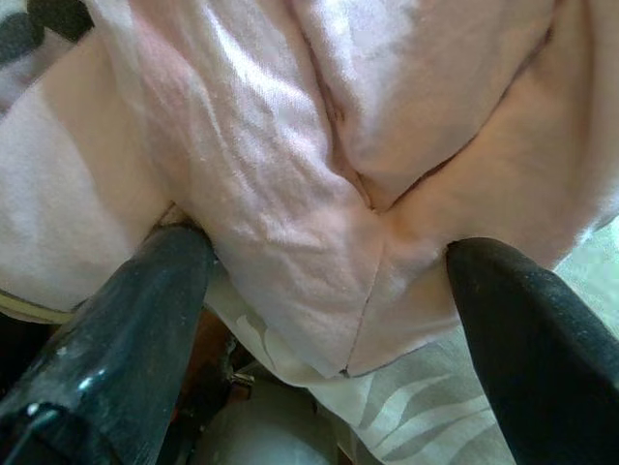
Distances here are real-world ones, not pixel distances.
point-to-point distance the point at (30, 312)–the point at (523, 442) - 12.3 centimeters
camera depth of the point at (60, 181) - 8.8 centimeters
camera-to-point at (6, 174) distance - 8.4 centimeters
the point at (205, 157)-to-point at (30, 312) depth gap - 2.7 centimeters
